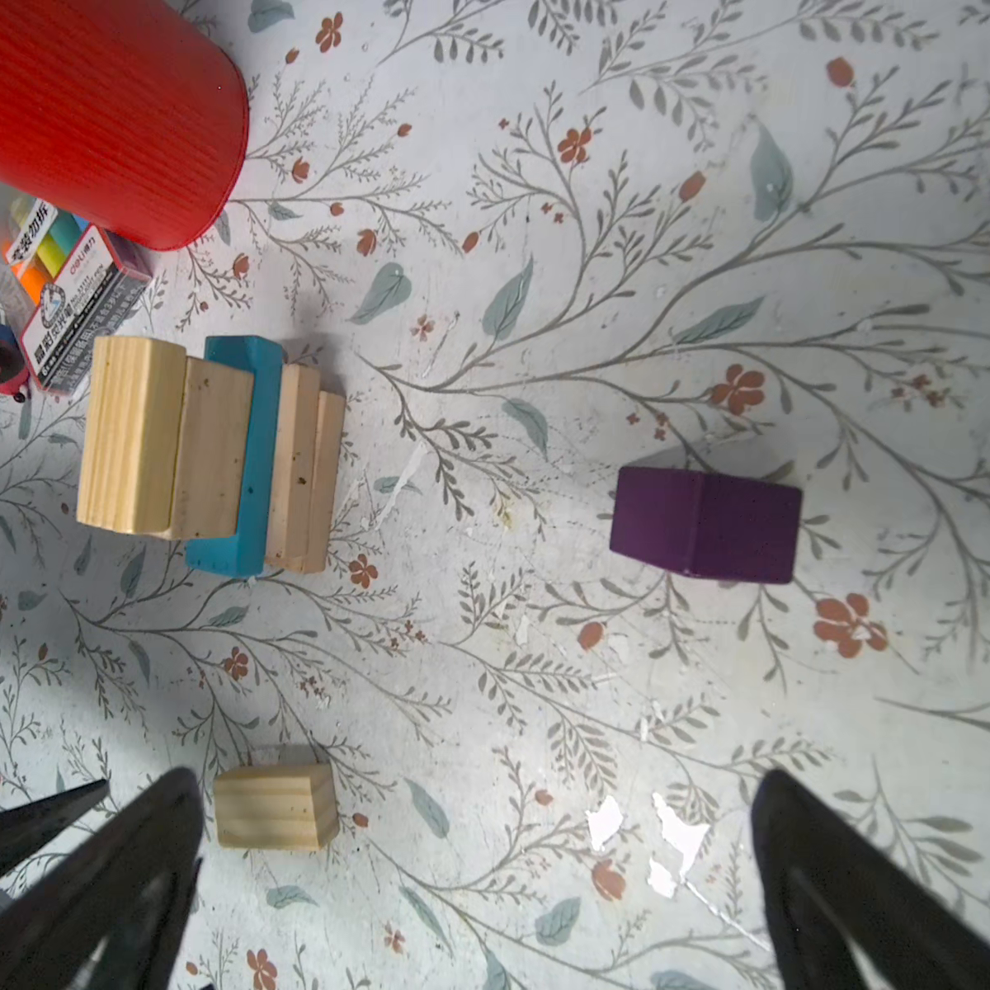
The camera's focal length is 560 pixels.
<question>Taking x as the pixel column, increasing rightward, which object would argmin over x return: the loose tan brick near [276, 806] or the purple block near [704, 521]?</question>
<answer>the loose tan brick</answer>
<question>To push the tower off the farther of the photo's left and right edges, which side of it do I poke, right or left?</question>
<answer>left</answer>
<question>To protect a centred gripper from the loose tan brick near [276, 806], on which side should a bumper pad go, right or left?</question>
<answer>left</answer>
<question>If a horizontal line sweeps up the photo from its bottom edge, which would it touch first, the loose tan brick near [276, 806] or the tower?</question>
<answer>the loose tan brick</answer>
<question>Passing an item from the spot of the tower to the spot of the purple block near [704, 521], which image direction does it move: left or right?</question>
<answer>right</answer>
